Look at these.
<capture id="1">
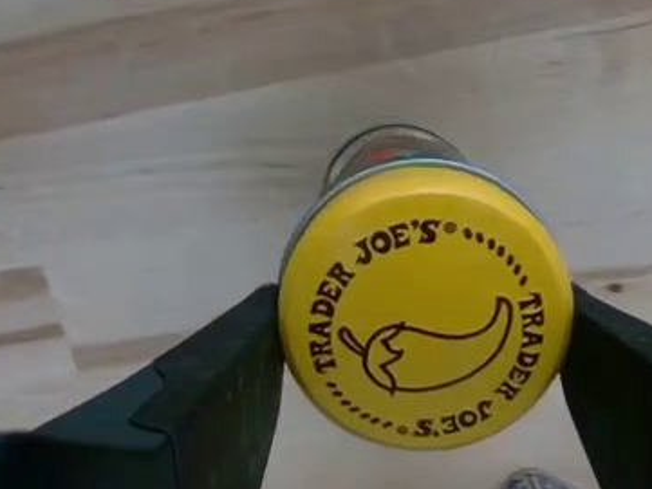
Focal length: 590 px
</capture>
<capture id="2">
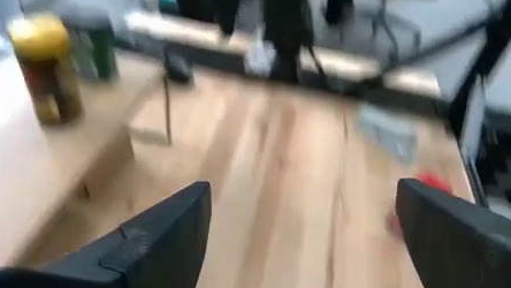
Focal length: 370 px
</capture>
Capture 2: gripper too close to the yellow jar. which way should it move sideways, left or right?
right
